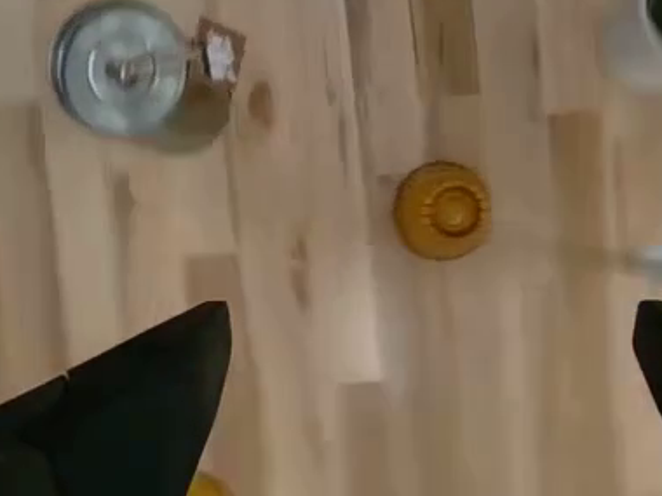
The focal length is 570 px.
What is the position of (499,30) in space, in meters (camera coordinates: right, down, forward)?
(0.117, -0.151, 0.377)

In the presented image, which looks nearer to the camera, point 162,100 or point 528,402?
point 162,100

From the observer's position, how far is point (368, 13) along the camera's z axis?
38.7 cm

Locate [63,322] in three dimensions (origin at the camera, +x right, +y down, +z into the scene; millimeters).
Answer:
(-191, 53, 430)

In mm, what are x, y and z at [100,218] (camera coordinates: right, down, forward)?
(-163, -22, 421)

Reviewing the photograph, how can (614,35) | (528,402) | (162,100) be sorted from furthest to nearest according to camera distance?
(528,402) → (614,35) → (162,100)

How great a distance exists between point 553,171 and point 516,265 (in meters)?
0.071

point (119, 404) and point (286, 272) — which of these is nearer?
point (119, 404)

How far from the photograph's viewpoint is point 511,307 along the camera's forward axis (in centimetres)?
39.0

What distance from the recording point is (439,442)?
0.404 meters

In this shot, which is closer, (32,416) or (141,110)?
(32,416)

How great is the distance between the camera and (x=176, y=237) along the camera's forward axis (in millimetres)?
416

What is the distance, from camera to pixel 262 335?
0.414 metres

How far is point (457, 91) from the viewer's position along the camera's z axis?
1.258 feet

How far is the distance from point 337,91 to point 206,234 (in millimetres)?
137

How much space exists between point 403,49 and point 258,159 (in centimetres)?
12.7

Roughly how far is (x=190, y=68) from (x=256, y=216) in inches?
4.84

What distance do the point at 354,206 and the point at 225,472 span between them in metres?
0.215

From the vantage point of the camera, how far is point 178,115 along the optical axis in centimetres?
32.6

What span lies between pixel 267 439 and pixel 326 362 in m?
0.071

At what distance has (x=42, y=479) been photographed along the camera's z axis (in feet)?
0.200

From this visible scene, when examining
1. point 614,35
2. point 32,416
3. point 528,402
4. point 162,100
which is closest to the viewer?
point 32,416

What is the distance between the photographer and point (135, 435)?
7.7 cm
